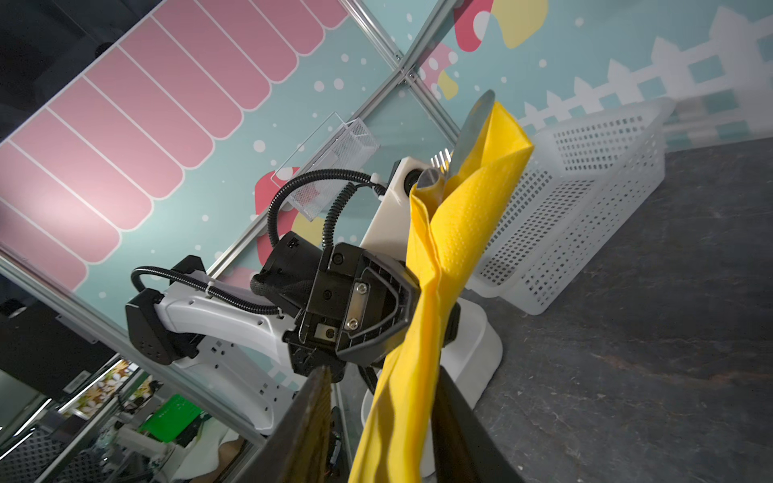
fingertip distance (the roll at column 443, row 259): 4.8 cm.
the white perforated basket at column 585, row 200 ahead of fingertips along the tool axis: 25.5 cm.
left/right shift for the white perforated basket at column 585, row 200: 26.3 cm right.
